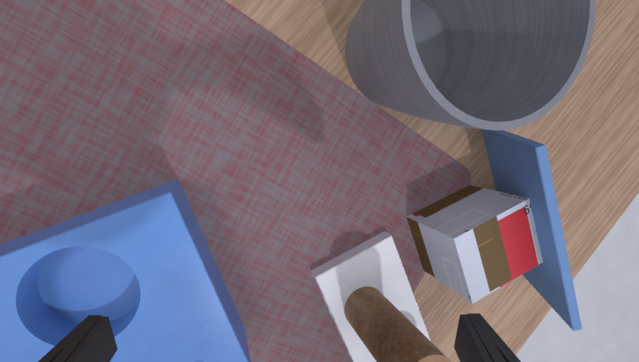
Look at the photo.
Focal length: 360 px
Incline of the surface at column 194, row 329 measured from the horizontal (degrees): 0
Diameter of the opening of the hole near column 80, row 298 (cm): 4.5
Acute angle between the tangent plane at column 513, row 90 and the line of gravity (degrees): 7
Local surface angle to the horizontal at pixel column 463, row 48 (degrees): 80
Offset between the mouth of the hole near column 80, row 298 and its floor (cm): 1.9
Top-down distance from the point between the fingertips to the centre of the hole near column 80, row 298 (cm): 7.4
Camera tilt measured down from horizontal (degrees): 71
